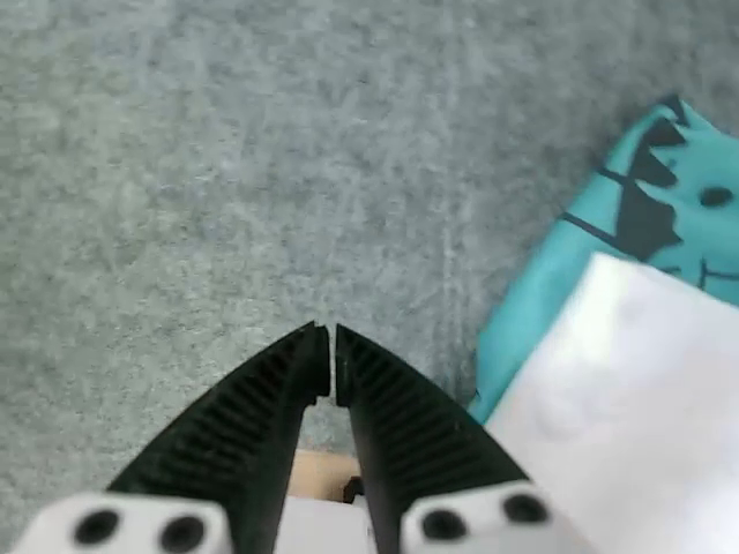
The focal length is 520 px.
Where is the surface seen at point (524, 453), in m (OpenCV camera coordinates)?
(0.058, 0.066, 0.189)

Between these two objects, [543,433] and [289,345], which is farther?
[543,433]

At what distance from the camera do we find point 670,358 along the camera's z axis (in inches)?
6.88

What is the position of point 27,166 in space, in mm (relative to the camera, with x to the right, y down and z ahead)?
(-127, -39, 198)

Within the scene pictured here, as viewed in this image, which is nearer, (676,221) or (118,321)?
(676,221)

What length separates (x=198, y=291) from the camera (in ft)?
0.688

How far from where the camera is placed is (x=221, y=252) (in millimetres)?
205

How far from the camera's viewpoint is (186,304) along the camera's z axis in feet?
0.693

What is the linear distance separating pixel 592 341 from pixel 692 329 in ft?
0.111

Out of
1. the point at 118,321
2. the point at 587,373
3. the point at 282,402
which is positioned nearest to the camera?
the point at 282,402

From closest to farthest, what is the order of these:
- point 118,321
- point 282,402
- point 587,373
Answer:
point 282,402
point 587,373
point 118,321

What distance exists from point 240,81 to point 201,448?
0.140m

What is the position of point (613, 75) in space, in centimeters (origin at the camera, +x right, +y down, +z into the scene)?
(8.8, -6.8, 18.6)

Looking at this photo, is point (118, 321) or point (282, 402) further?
point (118, 321)

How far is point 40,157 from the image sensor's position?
0.648 feet

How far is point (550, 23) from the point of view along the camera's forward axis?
181mm

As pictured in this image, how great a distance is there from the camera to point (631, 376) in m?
0.176

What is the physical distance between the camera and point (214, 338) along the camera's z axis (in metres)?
0.215

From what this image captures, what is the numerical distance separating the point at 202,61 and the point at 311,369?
0.125 m

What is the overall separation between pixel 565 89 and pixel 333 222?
3.79 inches

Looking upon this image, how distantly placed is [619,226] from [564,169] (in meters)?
0.029

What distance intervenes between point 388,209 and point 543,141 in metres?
0.062

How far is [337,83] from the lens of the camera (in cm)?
18.8
